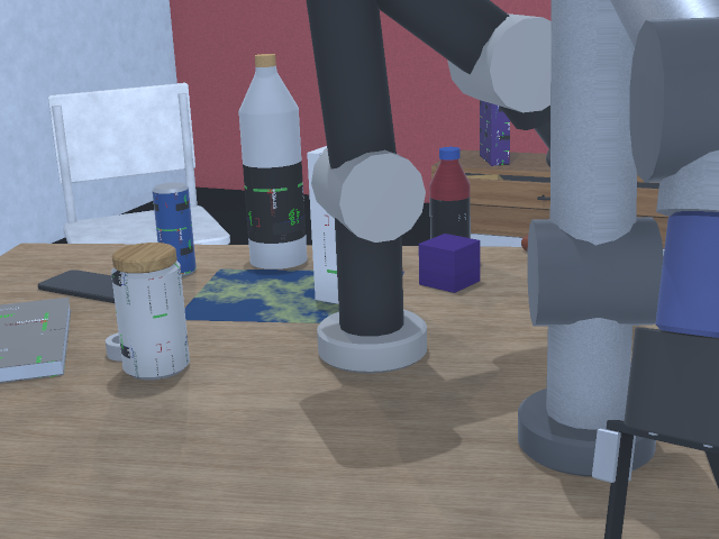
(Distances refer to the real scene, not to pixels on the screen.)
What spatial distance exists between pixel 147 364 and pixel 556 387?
0.459 m

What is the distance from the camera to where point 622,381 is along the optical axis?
0.881 meters

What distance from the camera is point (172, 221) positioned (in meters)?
1.417

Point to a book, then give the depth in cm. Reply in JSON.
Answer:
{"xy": [0, 345], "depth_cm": 116.6}

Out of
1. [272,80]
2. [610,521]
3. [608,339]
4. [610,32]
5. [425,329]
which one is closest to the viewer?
[610,521]

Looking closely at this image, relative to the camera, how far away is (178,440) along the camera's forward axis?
0.963 meters

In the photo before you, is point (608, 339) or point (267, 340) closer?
point (608, 339)

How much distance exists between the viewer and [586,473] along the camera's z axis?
0.870 meters

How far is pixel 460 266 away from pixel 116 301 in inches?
18.88

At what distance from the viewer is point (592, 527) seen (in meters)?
0.801

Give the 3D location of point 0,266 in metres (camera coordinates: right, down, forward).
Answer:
(-0.568, -0.004, 1.533)

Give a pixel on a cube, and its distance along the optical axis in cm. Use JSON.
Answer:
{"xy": [449, 263], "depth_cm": 132.9}

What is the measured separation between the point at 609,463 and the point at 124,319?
630 mm

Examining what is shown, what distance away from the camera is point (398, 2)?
1004 millimetres

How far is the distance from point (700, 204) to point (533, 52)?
1.637ft

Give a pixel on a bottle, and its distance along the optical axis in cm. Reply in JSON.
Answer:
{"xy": [272, 170], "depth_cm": 142.0}

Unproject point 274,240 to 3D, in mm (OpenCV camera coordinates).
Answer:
(-126, -43, 1453)

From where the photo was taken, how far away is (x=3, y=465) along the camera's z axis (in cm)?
92.7

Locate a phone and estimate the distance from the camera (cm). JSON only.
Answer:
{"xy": [81, 285], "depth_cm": 140.2}

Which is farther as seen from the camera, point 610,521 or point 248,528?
point 248,528

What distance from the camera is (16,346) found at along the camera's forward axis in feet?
3.810
